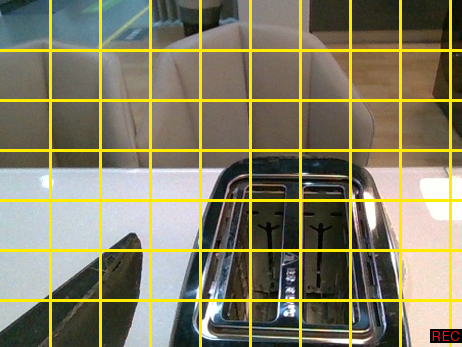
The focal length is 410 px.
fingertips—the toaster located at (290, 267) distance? 20.0 cm
